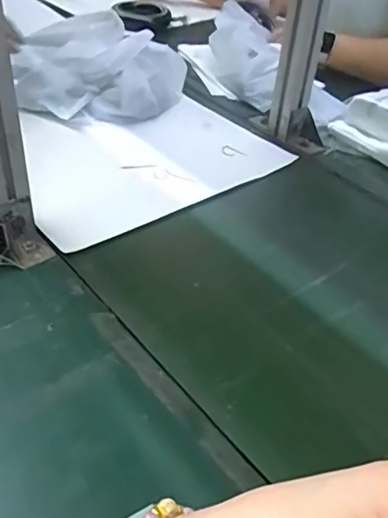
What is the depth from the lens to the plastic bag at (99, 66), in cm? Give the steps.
Opposite edges: (12, 61), (187, 71)
True span across the line of sight ≈ 30.4 cm
Apparent span = √((187 - 12)² + (71 - 61)²) = 175 px
Focal length ≈ 530 px
Distance from the camera = focal length · true span / apparent span = 530 · 30.4 / 175 = 92.1 cm
